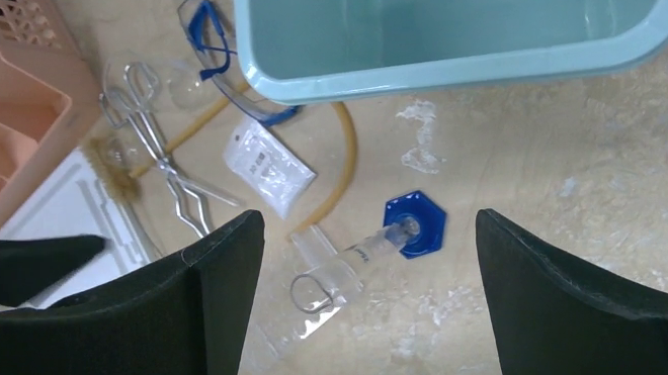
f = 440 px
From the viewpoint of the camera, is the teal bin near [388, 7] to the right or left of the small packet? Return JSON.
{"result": "right"}
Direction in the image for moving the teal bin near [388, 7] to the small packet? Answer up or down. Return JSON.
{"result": "down"}
